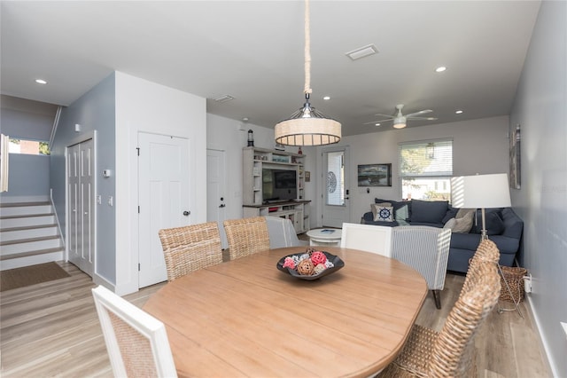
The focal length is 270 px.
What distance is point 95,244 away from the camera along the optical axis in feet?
11.4

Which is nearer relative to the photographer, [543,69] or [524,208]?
[543,69]

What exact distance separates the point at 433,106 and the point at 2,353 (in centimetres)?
587

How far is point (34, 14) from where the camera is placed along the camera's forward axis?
205cm

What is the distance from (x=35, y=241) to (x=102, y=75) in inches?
132

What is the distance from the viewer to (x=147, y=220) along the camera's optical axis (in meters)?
3.39

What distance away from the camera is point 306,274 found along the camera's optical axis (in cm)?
143

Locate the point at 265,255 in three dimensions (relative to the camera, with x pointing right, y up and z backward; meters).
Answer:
(-0.14, -0.51, -2.03)

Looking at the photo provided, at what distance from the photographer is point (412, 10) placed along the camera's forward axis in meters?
2.01

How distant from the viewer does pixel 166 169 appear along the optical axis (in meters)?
3.60

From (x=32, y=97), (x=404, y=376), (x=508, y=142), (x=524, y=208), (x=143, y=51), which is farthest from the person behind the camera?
(x=508, y=142)

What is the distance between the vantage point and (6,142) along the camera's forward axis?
81.7 inches

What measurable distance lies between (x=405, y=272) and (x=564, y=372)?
3.27ft

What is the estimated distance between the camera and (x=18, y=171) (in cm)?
559

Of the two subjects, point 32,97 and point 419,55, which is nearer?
point 419,55

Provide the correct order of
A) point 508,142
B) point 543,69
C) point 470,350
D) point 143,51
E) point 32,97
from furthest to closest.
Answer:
point 508,142
point 32,97
point 143,51
point 543,69
point 470,350

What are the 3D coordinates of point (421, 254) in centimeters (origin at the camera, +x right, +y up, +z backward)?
(135, -64, -263)

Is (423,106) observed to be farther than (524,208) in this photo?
Yes

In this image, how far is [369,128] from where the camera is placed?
20.2ft

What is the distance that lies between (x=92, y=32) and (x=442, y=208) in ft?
18.9

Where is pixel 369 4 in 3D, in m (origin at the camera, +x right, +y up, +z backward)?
(0.63, 1.34, -1.95)

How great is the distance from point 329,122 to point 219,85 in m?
2.44

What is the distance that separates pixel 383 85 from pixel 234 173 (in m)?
3.10
